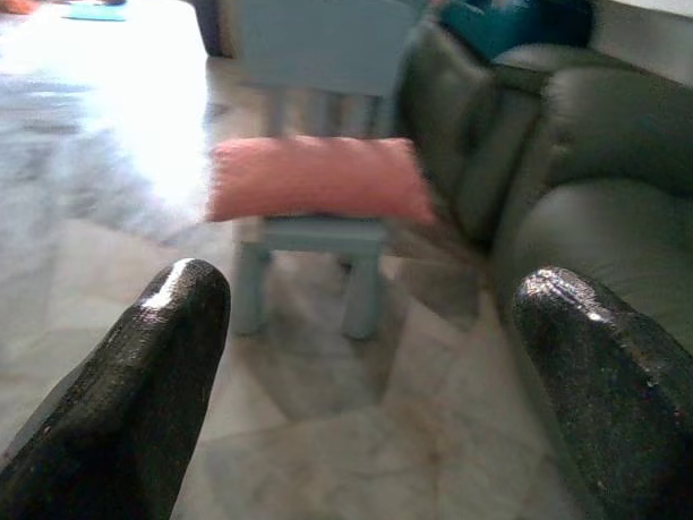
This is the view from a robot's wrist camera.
[request] what is distance between point [325, 75] and point [264, 378]
In centimeters, please. Number only.
[reply] 65.1
[request] Work out how far point [325, 75] is from the camera's viewpoint. In centimeters, please. Number only.
[reply] 96.3
[request] dist point [365, 273] to point [612, 340]? In centimeters, please. Number only.
[reply] 88.0
[request] Tell me how far into the scene point [365, 273] sits, measured from the camera. In centimeters, please. Number only.
[reply] 95.3
[request] At what distance from the camera does point [495, 427] appear? In centimeters, please. Number only.
[reply] 93.8
